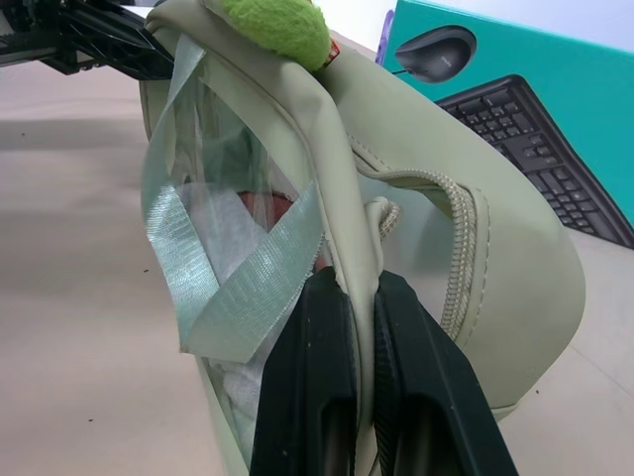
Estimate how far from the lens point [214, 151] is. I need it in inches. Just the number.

8.0

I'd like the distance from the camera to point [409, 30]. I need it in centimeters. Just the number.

35.2

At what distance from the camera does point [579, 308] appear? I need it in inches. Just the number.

4.0

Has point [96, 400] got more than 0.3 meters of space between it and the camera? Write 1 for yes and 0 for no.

0

